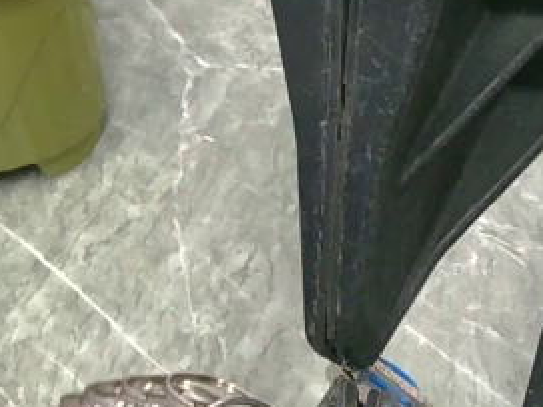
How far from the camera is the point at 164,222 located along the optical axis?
56.3cm

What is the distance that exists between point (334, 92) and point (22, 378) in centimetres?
39.6

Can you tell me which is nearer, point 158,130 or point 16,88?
point 16,88

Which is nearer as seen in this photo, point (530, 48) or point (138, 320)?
point (530, 48)

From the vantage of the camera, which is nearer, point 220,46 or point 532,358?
point 532,358

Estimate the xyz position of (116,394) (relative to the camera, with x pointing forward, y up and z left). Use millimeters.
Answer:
(468, -112, 90)

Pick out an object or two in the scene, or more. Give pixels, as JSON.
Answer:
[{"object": "blue tag", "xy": [398, 386]}]

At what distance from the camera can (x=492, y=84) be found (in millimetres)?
150

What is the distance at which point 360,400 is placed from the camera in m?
0.13

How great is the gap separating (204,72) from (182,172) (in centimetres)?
11.4

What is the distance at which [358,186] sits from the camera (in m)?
0.14

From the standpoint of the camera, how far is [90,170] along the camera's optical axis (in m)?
0.60

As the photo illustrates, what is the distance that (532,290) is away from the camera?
1.693ft

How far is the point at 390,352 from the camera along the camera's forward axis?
0.48 meters

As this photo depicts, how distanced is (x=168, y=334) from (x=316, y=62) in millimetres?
381

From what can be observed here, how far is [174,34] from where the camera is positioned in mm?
709

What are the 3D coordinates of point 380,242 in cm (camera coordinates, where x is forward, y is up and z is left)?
(14.2, -0.7, -2.0)

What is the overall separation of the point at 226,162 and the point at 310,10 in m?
0.47
